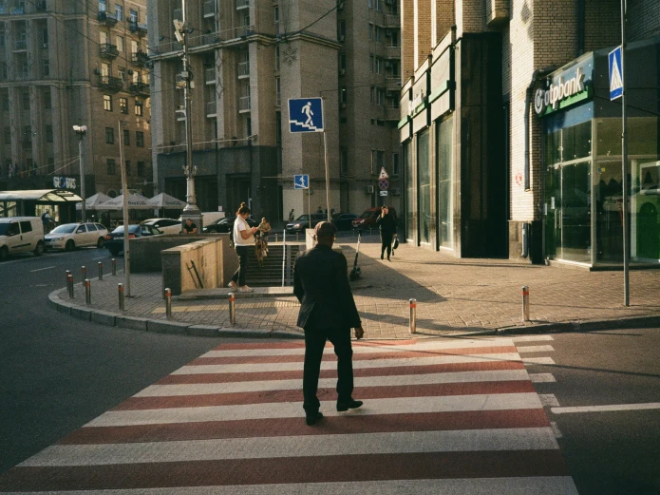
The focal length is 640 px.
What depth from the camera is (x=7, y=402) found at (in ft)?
20.6

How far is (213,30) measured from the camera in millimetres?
54807

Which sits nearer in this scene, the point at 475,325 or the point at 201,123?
the point at 475,325

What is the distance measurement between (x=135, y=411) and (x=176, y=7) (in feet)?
186

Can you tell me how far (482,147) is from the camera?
2031cm

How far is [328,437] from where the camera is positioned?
16.6 feet

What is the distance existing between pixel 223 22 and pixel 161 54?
22.5ft

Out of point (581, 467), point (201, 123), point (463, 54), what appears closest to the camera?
point (581, 467)

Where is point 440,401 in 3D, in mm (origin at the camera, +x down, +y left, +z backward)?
(1428, -1022, -5965)

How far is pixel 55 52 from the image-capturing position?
62963mm

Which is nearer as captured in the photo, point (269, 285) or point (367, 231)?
point (269, 285)

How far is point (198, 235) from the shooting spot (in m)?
21.4

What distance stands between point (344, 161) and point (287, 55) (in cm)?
1084

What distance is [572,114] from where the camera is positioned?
1600cm

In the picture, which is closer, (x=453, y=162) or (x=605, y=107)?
(x=605, y=107)

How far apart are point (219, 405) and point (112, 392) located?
1.36 meters

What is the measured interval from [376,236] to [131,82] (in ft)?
138

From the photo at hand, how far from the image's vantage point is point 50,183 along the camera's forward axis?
6252 cm

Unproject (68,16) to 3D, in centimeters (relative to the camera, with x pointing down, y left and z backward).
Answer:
(-2275, 2575, -6322)

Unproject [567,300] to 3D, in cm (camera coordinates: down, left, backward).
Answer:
(93, -415, -1125)

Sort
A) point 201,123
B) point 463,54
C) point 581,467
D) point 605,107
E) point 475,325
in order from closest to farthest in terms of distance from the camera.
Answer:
point 581,467
point 475,325
point 605,107
point 463,54
point 201,123

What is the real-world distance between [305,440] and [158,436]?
1223 mm

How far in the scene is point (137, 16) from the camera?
71.5 m
